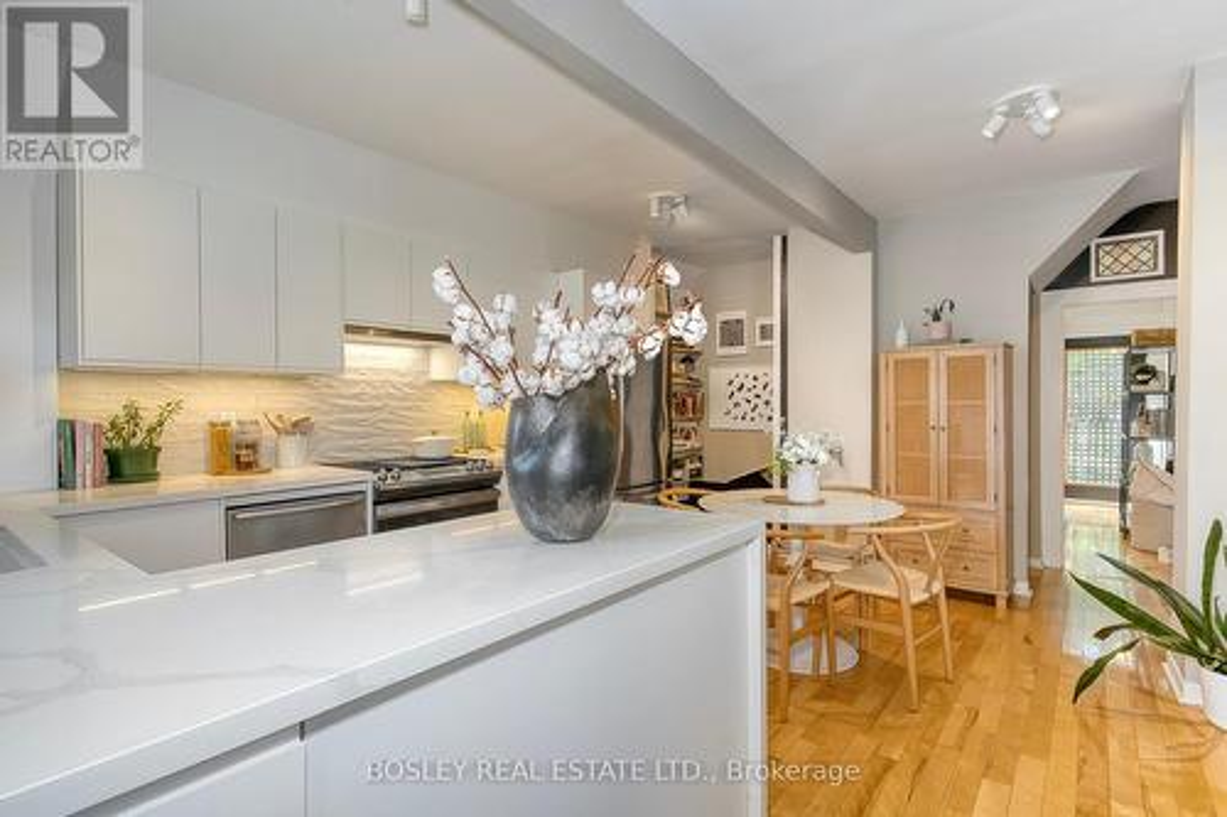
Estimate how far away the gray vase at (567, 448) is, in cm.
126.6
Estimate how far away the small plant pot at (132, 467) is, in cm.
270.1
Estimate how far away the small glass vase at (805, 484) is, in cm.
325.4
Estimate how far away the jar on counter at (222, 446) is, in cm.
303.7
